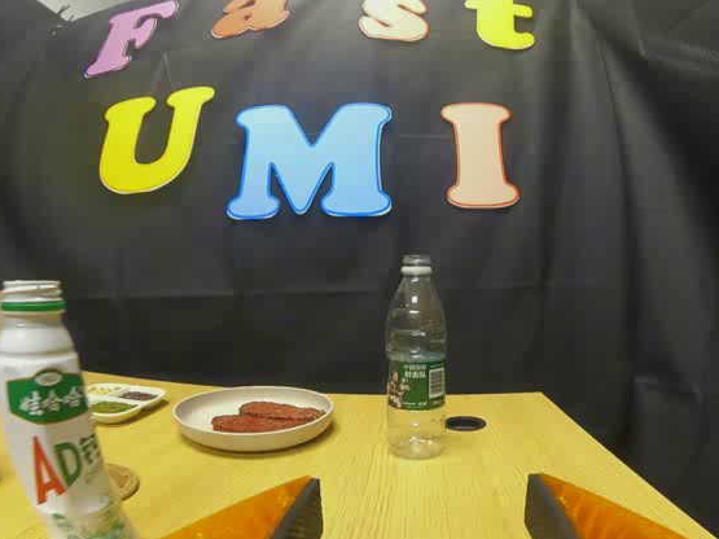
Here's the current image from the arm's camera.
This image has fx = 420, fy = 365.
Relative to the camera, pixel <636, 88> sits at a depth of 674 mm.
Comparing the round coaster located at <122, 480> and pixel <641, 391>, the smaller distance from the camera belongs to the round coaster located at <122, 480>.
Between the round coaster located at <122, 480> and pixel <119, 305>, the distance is 672 mm.
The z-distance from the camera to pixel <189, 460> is 348 mm.
